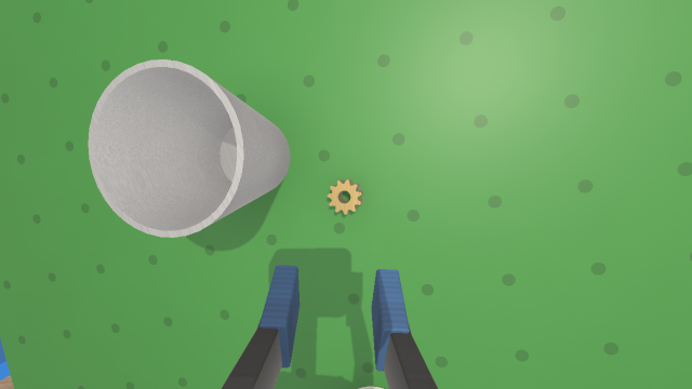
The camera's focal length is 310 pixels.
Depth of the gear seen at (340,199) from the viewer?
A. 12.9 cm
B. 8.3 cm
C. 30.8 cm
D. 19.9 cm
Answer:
D
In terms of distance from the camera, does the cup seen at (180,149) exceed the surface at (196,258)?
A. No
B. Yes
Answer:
A
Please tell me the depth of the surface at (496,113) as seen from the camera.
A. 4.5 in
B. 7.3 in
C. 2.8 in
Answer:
B
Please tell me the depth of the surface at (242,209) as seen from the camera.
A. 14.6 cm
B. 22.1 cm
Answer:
B
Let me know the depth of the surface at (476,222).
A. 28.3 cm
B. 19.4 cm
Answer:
B
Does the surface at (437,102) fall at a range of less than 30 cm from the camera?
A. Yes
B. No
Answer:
A
